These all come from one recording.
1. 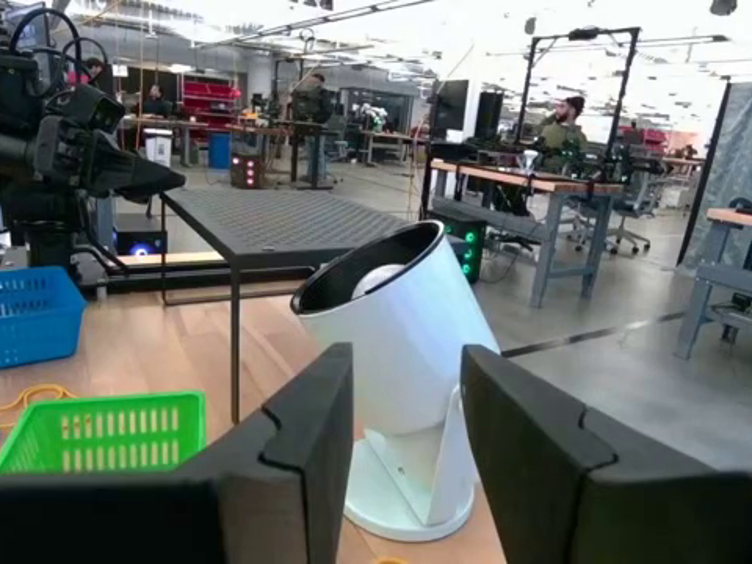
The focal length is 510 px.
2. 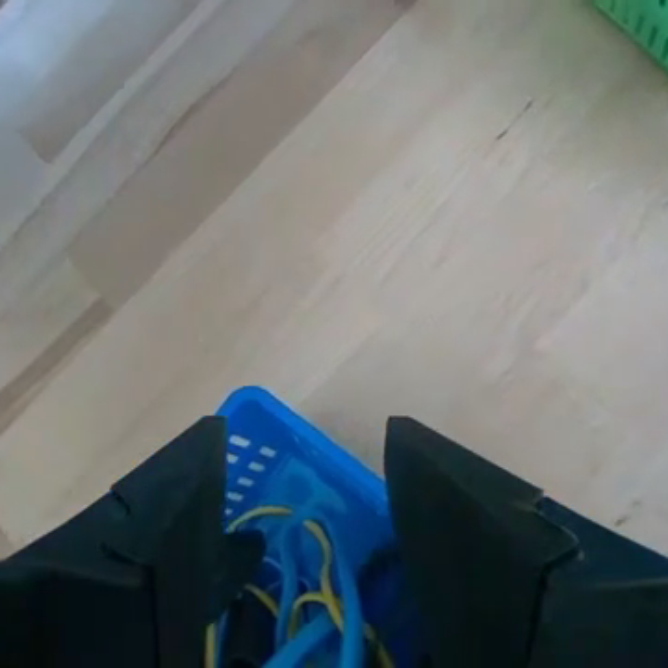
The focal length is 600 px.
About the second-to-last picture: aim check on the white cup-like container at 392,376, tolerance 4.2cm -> No.
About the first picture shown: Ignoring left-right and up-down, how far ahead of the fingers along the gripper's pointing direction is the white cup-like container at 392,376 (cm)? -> 15.7cm.
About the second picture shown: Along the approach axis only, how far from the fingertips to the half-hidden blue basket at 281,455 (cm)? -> 10.8cm.
